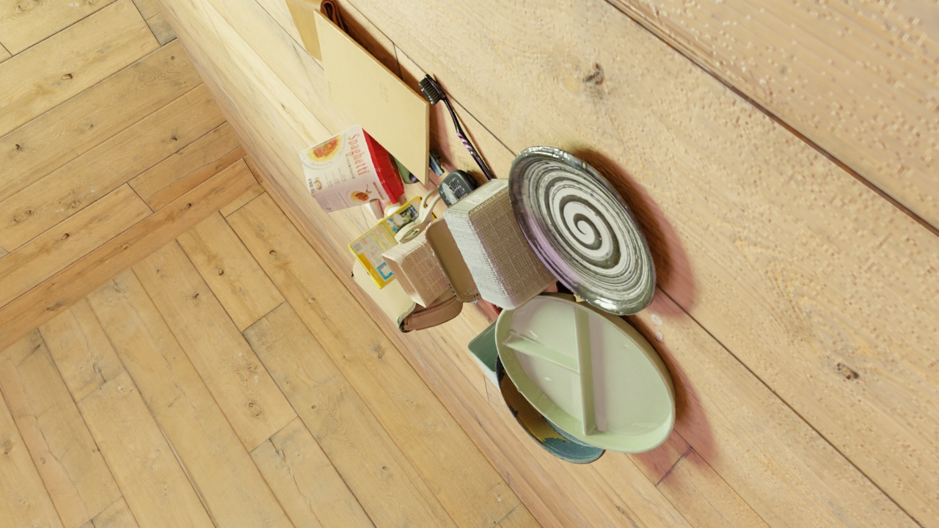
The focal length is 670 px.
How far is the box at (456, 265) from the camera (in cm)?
94.9
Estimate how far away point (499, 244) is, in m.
0.68
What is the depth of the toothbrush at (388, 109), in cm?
92.6
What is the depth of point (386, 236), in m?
1.06
